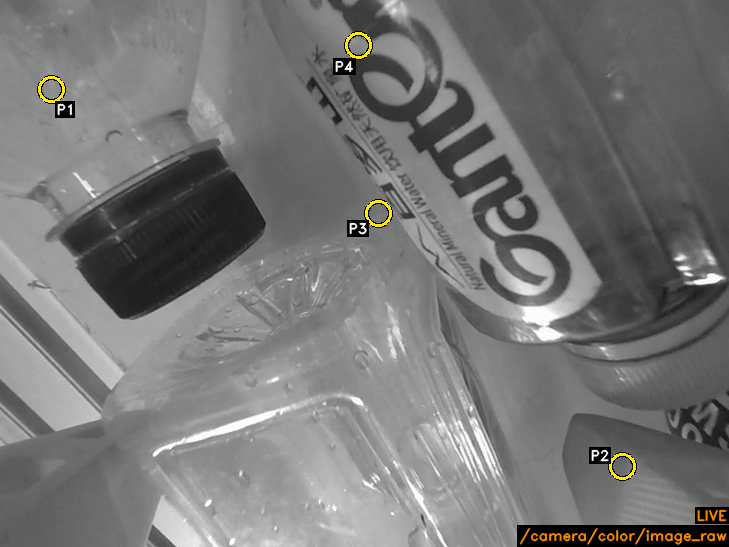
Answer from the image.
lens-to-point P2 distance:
75 millimeters
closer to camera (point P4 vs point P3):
point P4
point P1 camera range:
102 millimeters
